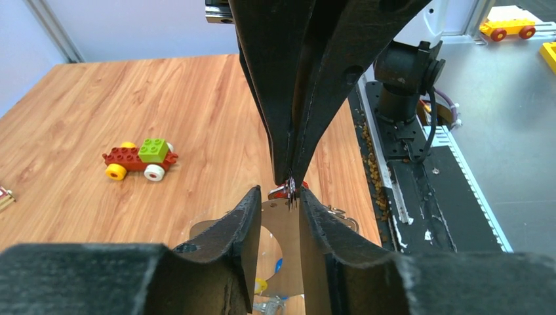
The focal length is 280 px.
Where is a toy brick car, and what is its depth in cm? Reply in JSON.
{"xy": [139, 157], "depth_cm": 41.9}
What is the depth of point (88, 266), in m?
0.033
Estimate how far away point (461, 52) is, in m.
0.624
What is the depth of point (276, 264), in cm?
34.1
